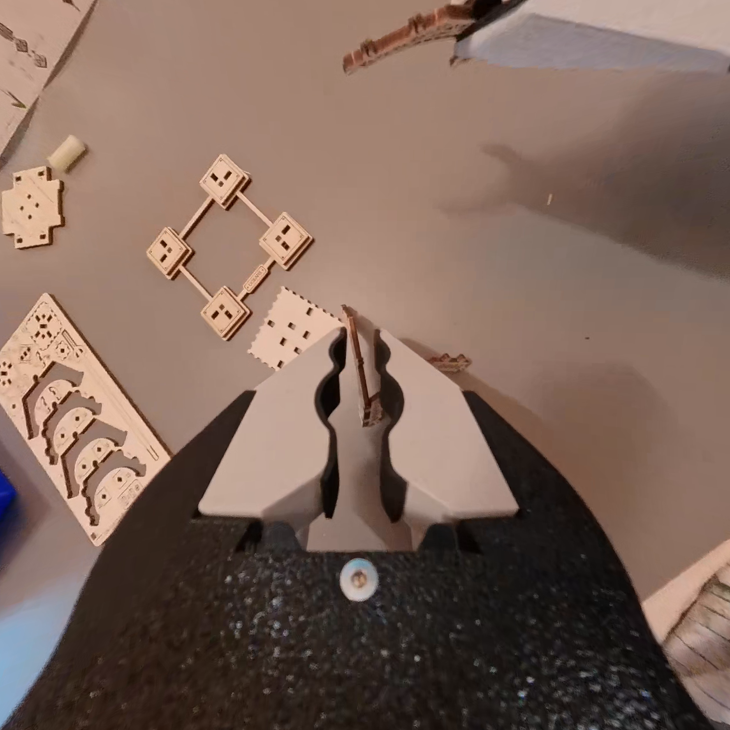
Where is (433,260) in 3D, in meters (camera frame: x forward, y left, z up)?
(0.171, -0.038, 0.057)

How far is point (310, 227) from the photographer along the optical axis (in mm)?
187

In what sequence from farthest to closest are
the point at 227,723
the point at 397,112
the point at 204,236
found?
the point at 204,236 > the point at 397,112 > the point at 227,723

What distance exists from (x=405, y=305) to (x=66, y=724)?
0.17 meters

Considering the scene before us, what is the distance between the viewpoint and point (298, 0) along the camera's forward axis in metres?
0.19

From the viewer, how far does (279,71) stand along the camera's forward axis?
0.19 meters

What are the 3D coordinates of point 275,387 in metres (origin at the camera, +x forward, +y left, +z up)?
(0.097, 0.028, -0.007)

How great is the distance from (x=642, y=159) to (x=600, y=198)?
0.078 feet

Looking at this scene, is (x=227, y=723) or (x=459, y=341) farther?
(x=459, y=341)

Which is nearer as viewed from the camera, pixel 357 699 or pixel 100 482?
pixel 357 699

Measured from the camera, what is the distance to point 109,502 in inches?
8.43

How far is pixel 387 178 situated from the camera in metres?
0.18

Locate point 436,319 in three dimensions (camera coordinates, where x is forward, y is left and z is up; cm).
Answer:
(17.1, -3.9, 2.5)

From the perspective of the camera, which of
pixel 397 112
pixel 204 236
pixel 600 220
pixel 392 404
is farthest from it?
pixel 204 236

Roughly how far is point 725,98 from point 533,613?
23.1 centimetres

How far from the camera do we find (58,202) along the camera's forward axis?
8.90 inches

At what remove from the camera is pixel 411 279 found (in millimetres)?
174

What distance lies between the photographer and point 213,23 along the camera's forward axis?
0.20m

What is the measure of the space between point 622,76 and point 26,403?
423mm

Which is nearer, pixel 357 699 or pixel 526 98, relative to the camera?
pixel 357 699

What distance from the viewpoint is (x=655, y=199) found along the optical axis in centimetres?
14.9

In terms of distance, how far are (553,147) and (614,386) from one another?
123 millimetres

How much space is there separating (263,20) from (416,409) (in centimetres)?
26.1
